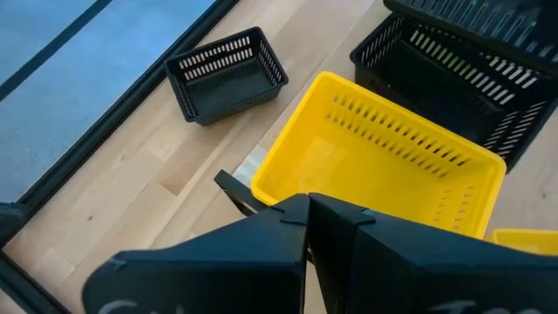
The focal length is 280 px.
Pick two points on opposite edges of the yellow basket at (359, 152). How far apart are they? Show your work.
Real size ≈ 15.4 cm
Opposite edges: (284, 130), (484, 230)
Size in the image = √((484 − 284)² + (230 − 130)²) = 224 px
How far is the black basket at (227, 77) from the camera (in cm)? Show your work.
Real size ≈ 11.2 cm
Opposite edges: (214, 43), (240, 110)
Size in the image = √((240 − 214)² + (110 − 43)²) = 72 px
Depth = focal length × real size ÷ size in the image = 280 × 11.2 ÷ 72 = 43.6 cm
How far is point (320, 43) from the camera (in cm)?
49.9
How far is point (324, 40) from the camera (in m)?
0.502
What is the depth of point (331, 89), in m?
0.231
